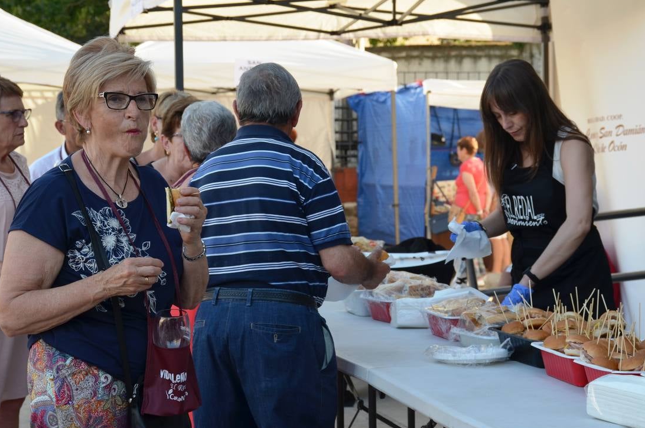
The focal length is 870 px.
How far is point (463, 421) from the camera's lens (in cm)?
213

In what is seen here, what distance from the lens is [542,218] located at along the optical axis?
3502 millimetres

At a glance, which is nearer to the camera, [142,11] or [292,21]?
[142,11]

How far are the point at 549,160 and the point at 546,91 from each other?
27cm

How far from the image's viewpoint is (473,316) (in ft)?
10.0

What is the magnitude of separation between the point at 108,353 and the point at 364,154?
13000 mm

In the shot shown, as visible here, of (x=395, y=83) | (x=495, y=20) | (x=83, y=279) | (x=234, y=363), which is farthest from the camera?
(x=395, y=83)

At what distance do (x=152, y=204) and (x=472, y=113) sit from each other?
12017 mm

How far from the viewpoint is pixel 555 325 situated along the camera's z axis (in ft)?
8.92

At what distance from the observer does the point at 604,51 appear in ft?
17.3

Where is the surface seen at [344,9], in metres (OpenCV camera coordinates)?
(0.18, -1.68, 7.18)

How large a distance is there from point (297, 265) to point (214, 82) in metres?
7.26

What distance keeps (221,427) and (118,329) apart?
2.92 ft

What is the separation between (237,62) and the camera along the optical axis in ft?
22.9

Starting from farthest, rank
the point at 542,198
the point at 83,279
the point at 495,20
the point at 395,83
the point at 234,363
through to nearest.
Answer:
the point at 395,83, the point at 495,20, the point at 542,198, the point at 234,363, the point at 83,279

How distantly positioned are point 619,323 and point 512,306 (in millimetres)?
562

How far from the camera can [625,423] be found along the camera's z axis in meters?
2.04

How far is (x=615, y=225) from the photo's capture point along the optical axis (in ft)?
17.1

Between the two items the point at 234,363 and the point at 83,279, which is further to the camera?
the point at 234,363

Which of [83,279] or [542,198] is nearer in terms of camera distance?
[83,279]

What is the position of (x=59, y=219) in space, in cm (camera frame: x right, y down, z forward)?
(-61, 1, 201)

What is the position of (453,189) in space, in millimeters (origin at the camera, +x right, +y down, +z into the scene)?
(1949, -364, 12946)

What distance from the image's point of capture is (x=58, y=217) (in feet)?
6.58
